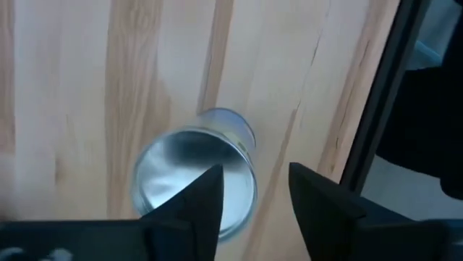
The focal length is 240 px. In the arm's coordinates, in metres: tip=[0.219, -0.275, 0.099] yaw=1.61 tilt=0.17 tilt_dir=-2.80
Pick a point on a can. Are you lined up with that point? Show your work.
Can: pixel (213, 141)
Spot straight below the gripper: (255, 170)
Error right in the picture ≈ -0.020 m
Error up in the picture ≈ 0.014 m
Picture right, in the arm's axes = (cos(yaw), sin(yaw)) = (cos(1.61), sin(1.61)) = (-0.039, 0.999)
Picture up, in the arm's axes = (-sin(yaw), cos(yaw)) = (-0.999, -0.039)
Move = error right × picture right + error up × picture up = -0.020 × (-0.039, 0.999) + 0.014 × (-0.999, -0.039) = (-0.013, -0.021) m
Goal = tip + move = (0.219, -0.275) + (-0.013, -0.021) = (0.206, -0.296) m
Distance to move = √((-0.013)² + (-0.021)²) = 0.025 m
Lined up (within 0.02 m)? 0.025 ≥ 0.02, so no
